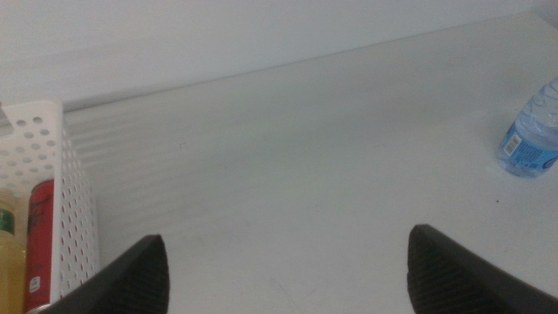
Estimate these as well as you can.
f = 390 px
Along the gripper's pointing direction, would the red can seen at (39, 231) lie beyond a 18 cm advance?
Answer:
yep
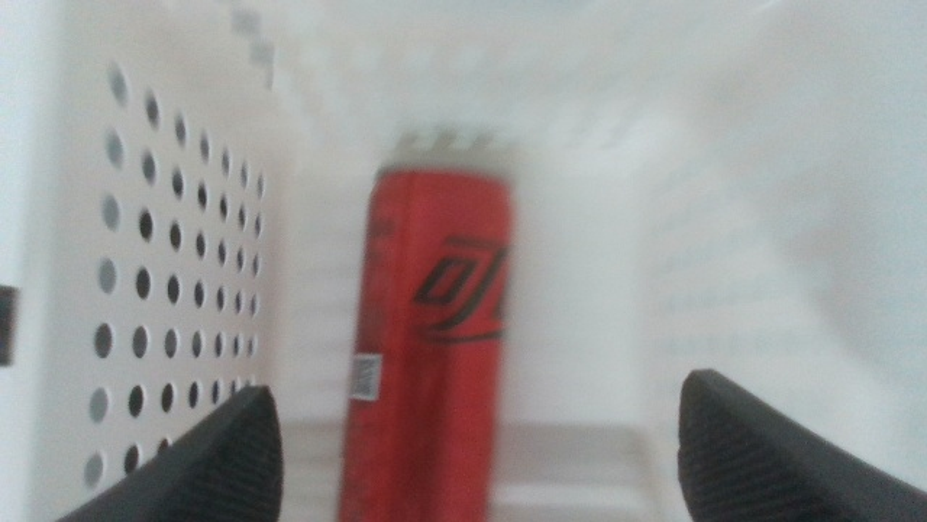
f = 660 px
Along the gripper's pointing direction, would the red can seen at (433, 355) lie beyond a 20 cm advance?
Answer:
nope
